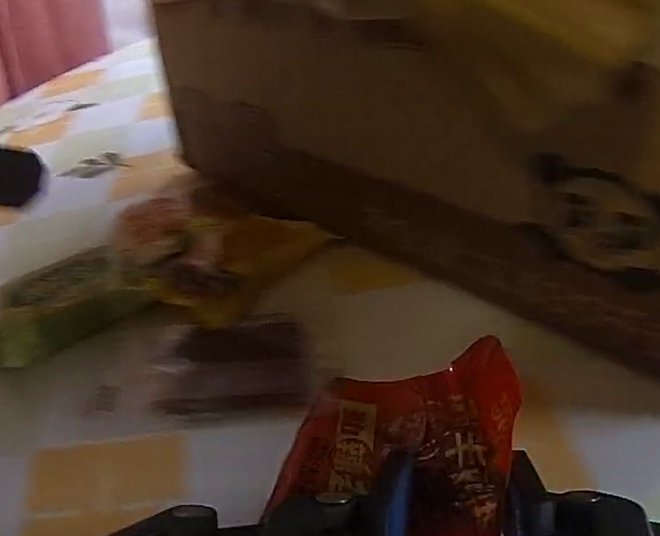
Operator: Give me the depth of point (348, 34). In inches, please. Just the number.
Robot: 8.2
Operator: Give me the depth of point (392, 483). In inches, please. Just the number.
Robot: 4.1
Operator: Give me the depth of point (28, 369). In inches, please. Just the number.
Robot: 9.3
Operator: Give me the depth of point (637, 124). In inches, please. Just the number.
Robot: 5.9
Operator: Give me the depth of point (302, 198). In inches, please. Just the number.
Robot: 10.9
Operator: Give me the depth of point (315, 18). In inches, please. Just the number.
Robot: 8.5
